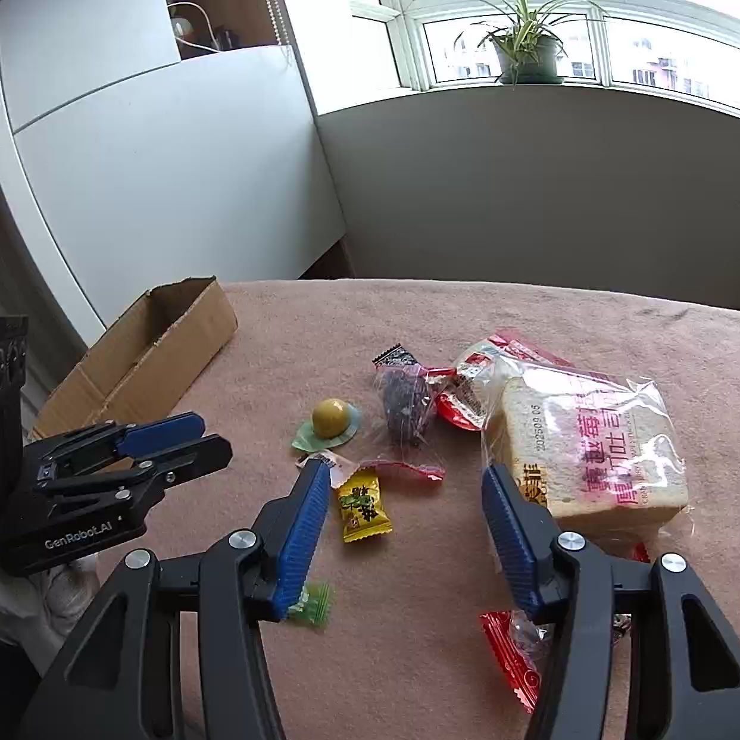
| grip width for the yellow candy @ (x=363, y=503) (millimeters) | 25 |
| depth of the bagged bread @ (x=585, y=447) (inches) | 6 |
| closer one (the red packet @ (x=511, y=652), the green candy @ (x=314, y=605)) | red packet |
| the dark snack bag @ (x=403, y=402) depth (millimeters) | 219 |
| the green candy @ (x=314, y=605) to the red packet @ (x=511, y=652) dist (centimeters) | 10 |
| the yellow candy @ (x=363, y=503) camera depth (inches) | 8 |
